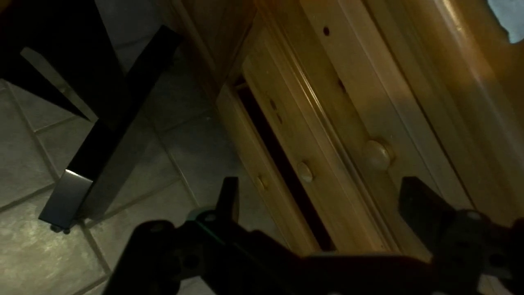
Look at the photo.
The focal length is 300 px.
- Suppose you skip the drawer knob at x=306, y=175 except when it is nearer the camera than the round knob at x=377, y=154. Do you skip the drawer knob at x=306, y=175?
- Yes.
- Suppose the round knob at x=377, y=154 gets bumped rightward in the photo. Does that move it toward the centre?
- No.
